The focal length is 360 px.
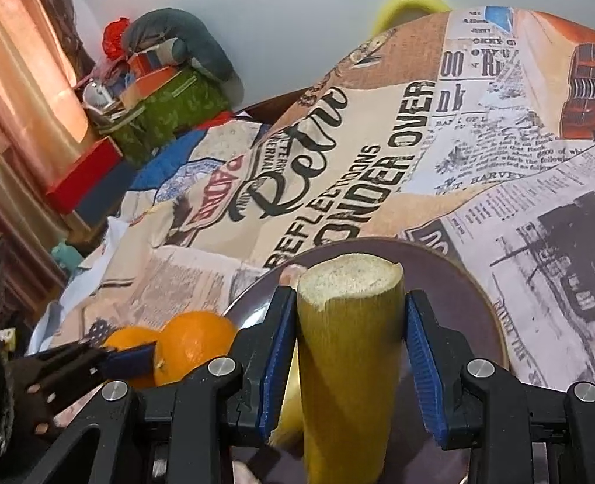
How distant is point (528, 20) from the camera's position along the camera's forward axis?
0.400m

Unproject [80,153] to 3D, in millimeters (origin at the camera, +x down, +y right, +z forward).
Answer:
(-406, -1097, 1528)

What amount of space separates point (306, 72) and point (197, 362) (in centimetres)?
156.7

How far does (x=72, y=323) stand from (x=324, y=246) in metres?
0.354

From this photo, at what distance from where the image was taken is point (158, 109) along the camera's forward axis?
141.0cm

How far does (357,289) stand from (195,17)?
1.727 m

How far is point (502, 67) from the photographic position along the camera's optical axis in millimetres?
381

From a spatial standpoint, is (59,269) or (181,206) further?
(59,269)

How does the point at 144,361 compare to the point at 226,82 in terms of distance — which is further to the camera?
the point at 226,82

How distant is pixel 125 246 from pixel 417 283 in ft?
1.359

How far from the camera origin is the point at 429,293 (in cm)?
19.3

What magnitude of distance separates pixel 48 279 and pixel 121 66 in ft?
3.713

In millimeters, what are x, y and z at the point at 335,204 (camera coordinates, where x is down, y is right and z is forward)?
(-34, 34, 328)

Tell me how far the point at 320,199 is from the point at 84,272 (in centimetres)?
76.6

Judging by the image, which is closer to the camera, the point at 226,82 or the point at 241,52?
the point at 241,52

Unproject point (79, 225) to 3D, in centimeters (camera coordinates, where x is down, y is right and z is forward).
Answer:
(-3.8, -70.6, 101.3)

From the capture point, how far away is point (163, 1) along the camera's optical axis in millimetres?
1427

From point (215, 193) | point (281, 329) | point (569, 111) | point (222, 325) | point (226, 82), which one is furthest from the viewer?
point (226, 82)

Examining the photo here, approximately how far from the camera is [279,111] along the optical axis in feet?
3.188

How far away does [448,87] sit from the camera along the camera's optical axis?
1.329ft

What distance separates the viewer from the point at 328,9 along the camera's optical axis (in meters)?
1.243

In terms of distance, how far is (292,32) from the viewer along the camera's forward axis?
1374mm

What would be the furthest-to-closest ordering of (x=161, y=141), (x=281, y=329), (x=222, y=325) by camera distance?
(x=161, y=141) > (x=222, y=325) > (x=281, y=329)
